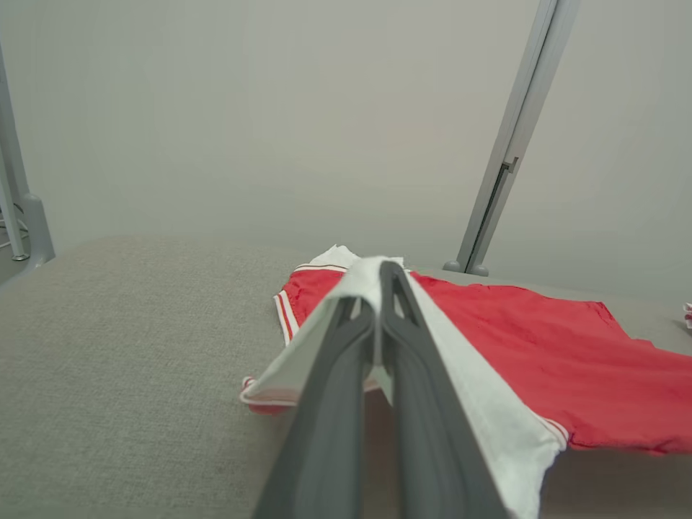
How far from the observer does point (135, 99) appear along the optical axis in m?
0.720

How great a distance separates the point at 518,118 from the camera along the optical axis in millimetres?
664

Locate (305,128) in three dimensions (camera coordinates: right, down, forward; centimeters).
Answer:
(-7.9, -26.5, 71.4)

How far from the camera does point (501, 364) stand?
1.043 ft

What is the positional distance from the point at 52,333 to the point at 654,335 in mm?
676

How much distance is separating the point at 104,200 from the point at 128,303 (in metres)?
0.599

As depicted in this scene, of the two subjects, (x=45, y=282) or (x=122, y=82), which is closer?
(x=45, y=282)

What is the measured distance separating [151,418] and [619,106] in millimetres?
878

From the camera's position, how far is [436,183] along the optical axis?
74.2 centimetres

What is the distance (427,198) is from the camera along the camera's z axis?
0.760 m

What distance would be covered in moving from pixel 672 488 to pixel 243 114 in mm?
807

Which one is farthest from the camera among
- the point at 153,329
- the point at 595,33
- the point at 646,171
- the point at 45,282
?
the point at 646,171

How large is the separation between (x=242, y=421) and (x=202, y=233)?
669 mm

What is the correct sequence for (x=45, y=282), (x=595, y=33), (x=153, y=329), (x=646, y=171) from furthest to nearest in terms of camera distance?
1. (x=646, y=171)
2. (x=595, y=33)
3. (x=45, y=282)
4. (x=153, y=329)

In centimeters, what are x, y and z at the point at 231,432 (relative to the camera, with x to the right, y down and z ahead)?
(-7.8, 12.0, 25.7)

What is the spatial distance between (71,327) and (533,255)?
0.841 meters

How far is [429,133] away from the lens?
69.4cm

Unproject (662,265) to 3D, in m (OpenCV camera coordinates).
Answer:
(0.781, 0.017, 0.776)

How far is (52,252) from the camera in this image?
0.926 meters

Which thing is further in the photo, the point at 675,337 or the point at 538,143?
the point at 538,143

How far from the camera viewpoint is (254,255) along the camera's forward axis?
0.500 m

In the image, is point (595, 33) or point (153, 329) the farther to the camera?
point (595, 33)

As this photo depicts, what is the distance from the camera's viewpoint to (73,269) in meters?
0.426
